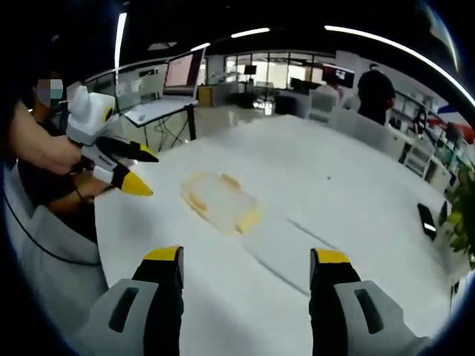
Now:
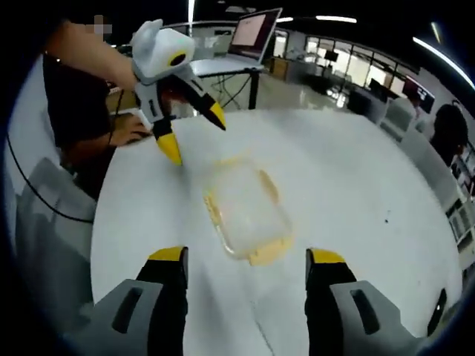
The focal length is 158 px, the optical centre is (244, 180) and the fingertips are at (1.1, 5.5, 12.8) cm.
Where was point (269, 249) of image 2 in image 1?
[247, 219]
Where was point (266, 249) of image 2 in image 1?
[245, 220]
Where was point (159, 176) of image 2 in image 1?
[140, 208]
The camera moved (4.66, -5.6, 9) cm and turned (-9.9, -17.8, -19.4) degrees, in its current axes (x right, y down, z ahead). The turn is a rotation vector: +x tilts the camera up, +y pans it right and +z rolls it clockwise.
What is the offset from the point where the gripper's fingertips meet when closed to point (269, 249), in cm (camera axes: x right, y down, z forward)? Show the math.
Same point in image 1: (247, 219)
Lens distortion: too large to triangulate
Estimated depth ≈ 20.2 cm
Right of the camera ≈ 3.5 cm
Down from the camera ≈ 9.6 cm
Offset = (right, down, depth) − fingertips = (3.5, 9.6, 20.2) − (1.1, 5.5, 12.8) = (2.4, 4.1, 7.4) cm
Is that point where the fingertips would close? no
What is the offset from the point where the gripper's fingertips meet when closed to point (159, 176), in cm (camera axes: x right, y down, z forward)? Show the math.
Same point in image 1: (140, 208)
Lens distortion: too large to triangulate
Estimated depth ≈ 27.8 cm
Right of the camera ≈ -16.5 cm
Down from the camera ≈ -0.9 cm
Offset = (right, down, depth) − fingertips = (-16.5, -0.9, 27.8) − (1.1, 5.5, 12.8) = (-17.6, -6.4, 15.0) cm
Is that point where the fingertips would close? no
